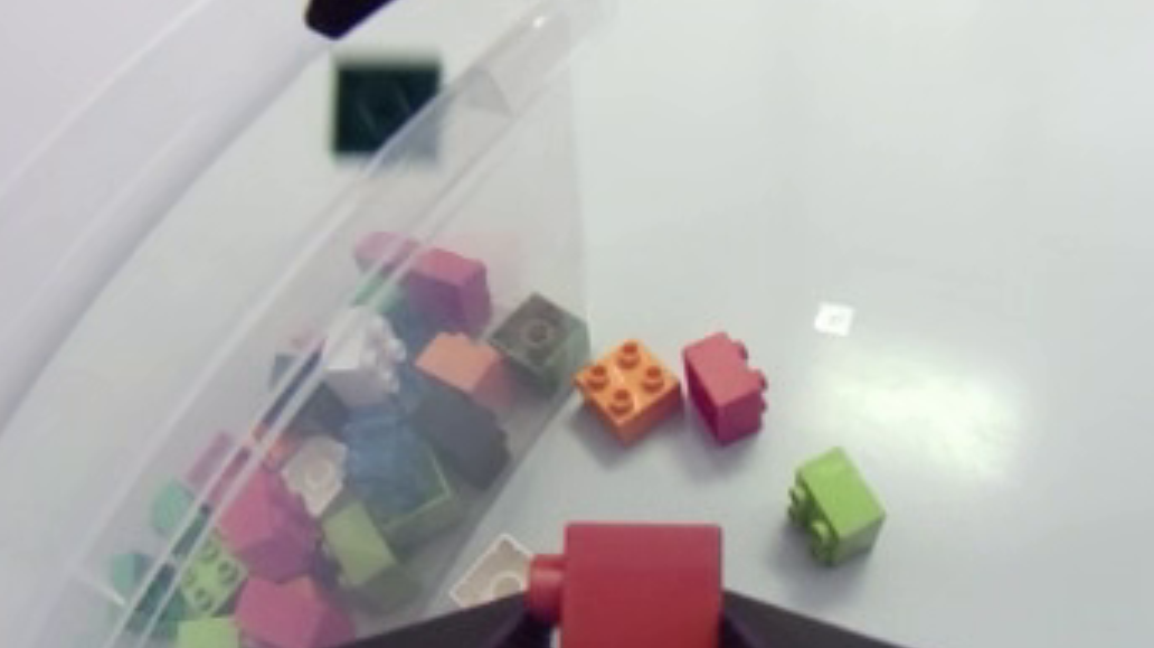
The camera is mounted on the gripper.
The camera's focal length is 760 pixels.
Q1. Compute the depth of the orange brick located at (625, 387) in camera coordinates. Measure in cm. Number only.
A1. 30.1

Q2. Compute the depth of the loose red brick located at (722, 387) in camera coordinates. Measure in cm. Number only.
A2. 28.5

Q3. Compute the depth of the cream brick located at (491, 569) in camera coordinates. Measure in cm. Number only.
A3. 27.1

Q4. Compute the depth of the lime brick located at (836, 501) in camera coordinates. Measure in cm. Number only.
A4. 25.3

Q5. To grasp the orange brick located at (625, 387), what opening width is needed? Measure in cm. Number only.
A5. 3.5

